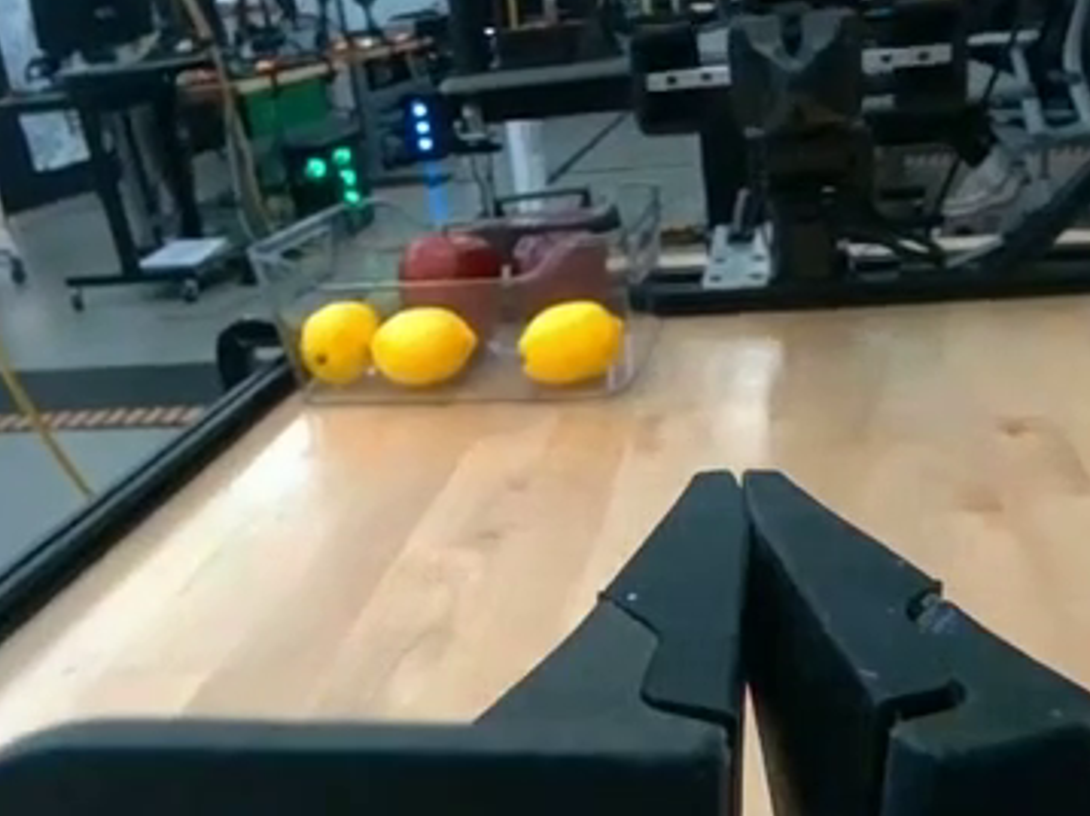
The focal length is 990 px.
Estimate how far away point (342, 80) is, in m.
5.317
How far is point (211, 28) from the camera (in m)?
4.597
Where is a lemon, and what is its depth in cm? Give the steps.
Position in the image: (570, 339)
Endpoints: (519, 344), (619, 344)
Size in pixels = 619 - 519 = 100 px
True size ~ 6.4 cm
Depth = focal length * true size / size in pixels = 990 * 6.4 / 100 = 63.4 cm
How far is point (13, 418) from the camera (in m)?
3.140
